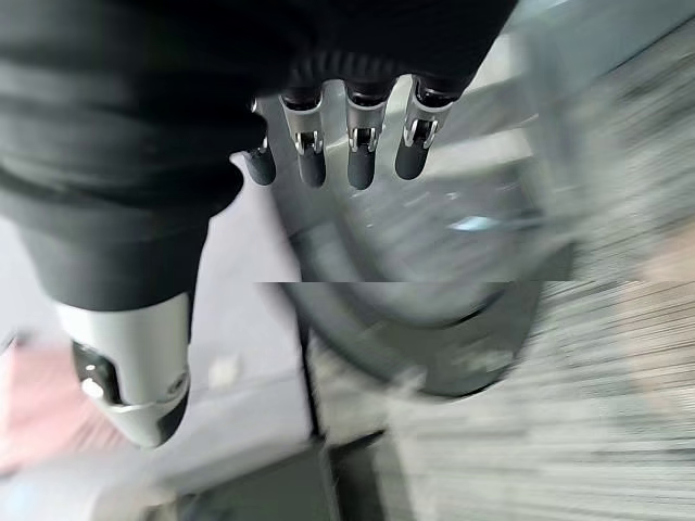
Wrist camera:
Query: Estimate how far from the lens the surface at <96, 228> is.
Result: ~60 mm
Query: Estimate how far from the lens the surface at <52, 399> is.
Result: ~921 mm
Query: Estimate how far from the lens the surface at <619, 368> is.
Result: ~508 mm
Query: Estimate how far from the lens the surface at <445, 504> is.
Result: ~791 mm
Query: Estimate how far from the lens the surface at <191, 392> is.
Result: ~1096 mm
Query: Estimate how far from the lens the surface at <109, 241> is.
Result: ~62 mm
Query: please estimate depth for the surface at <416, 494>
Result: ~867 mm
